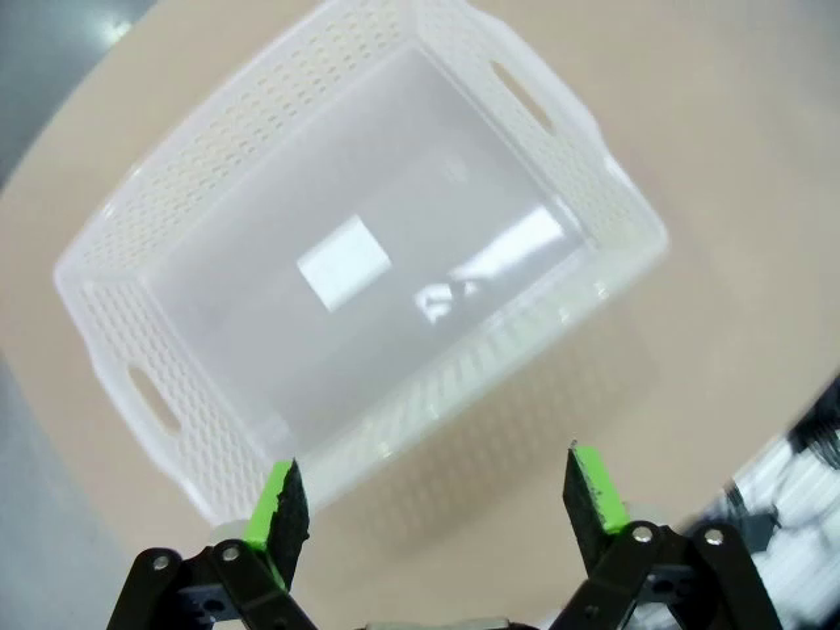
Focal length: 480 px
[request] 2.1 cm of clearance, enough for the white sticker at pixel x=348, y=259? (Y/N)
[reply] N
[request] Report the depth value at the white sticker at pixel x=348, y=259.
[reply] 29.4 cm
